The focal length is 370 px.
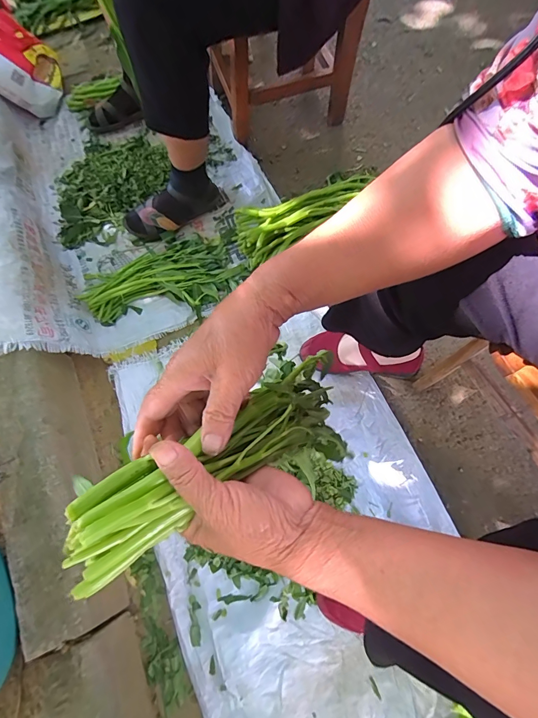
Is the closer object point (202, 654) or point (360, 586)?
point (360, 586)

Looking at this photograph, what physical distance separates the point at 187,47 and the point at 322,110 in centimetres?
49.3

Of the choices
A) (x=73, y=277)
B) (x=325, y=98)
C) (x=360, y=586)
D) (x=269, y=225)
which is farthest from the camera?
(x=325, y=98)

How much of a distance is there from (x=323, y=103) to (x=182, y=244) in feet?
1.93

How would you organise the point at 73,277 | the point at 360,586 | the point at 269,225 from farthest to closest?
the point at 73,277
the point at 269,225
the point at 360,586

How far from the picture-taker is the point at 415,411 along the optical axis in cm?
72.9

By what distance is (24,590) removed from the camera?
20.51 inches

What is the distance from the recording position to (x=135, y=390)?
744 millimetres

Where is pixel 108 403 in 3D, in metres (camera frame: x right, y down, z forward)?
(-0.335, 0.094, 0.767)

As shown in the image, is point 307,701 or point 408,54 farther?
point 408,54

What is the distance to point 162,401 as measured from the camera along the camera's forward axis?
0.27 metres

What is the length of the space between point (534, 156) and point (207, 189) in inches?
30.00

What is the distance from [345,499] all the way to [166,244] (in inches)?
26.67

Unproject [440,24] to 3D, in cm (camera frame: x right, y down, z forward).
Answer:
(52.3, -101.9, 112.2)

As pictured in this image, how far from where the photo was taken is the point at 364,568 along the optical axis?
0.22 meters

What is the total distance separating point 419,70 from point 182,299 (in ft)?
3.14

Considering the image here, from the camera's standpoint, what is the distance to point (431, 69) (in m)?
1.05

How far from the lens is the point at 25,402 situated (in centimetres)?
61.6

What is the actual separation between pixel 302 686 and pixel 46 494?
0.50m

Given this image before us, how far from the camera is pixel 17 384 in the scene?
627 mm

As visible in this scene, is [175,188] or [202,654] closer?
[202,654]

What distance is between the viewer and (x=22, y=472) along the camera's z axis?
57.9cm

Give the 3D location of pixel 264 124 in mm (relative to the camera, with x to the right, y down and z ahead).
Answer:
(-11, -634, 997)
